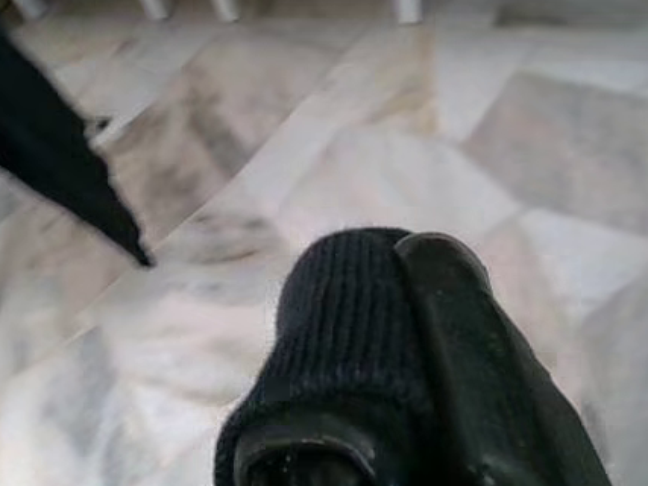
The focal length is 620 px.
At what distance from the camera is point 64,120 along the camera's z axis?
78.8cm

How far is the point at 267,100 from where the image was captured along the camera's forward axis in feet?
3.703

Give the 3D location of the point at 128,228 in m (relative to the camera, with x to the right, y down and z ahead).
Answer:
(-0.270, -0.020, 0.837)

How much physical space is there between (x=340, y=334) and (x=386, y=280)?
0.011 meters

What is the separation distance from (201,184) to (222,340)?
0.304 m

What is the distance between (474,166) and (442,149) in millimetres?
61

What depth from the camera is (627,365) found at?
77.6cm

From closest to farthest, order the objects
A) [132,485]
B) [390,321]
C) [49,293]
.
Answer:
[390,321] < [132,485] < [49,293]

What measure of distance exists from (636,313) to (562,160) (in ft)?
0.807

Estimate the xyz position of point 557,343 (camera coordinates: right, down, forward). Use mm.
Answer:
(294, 127, 795)

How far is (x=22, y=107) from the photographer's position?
72.6cm

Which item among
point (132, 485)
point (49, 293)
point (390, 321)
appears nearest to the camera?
point (390, 321)

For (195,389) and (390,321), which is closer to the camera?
(390,321)

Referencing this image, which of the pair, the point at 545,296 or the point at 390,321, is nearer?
the point at 390,321

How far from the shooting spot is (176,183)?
106.3 cm

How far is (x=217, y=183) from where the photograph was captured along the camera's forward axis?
1.042m

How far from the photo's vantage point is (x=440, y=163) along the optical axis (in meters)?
0.962

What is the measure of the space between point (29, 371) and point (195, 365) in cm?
26.9

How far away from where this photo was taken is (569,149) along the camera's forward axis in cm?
92.6

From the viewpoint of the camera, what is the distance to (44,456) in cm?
83.2

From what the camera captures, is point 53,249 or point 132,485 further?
point 53,249

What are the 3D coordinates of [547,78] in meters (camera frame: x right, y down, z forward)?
(0.362, -0.268, 1.010)

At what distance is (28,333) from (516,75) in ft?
2.940
